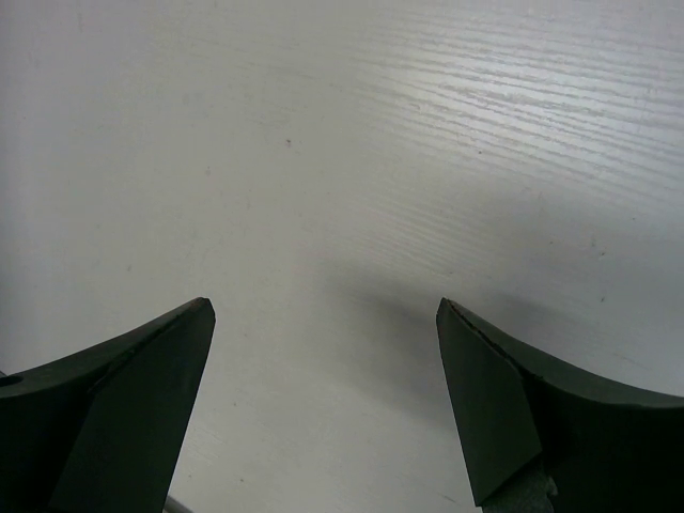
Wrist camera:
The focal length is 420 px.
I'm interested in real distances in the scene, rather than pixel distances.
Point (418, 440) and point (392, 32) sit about 0.243 m from each other.
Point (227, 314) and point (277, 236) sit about 0.078 m from each other.
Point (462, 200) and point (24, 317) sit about 0.460 m from each other.
